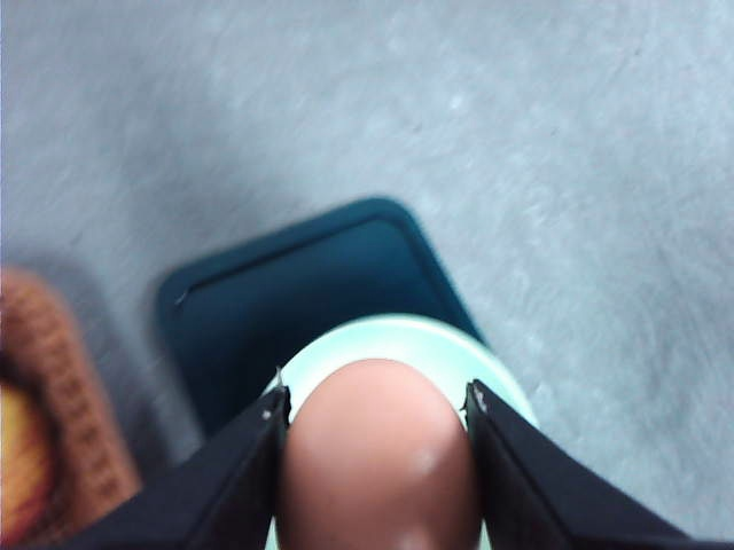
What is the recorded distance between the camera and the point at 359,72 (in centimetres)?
37.8

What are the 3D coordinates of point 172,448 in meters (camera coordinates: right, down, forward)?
(-0.104, 0.087, 0.261)

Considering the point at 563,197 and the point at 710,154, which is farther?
the point at 710,154

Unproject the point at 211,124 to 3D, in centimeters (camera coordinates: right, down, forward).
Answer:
(-10.9, -9.7, 33.7)

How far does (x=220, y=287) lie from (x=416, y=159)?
0.519ft

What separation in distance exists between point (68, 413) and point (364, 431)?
0.16 metres

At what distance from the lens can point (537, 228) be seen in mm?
362

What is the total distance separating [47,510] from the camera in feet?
0.75

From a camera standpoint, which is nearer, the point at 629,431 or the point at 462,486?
the point at 462,486

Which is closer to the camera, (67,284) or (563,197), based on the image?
(67,284)

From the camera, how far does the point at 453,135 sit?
37.5 cm

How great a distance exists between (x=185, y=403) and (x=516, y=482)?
0.22 m

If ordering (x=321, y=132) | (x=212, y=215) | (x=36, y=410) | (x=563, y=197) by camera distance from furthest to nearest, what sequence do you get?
(x=563, y=197) → (x=321, y=132) → (x=212, y=215) → (x=36, y=410)

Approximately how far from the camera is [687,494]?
316 millimetres

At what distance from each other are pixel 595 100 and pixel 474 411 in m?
0.38

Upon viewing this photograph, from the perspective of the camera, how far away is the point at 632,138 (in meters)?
0.41

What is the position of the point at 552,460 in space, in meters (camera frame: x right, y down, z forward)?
(0.029, 0.032, 0.090)

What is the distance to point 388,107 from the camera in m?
0.37

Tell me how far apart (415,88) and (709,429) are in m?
0.30

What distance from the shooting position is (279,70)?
1.192 feet

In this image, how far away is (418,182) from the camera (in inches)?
13.93

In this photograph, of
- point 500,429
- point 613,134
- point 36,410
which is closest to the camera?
point 500,429

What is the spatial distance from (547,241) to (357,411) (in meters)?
0.29
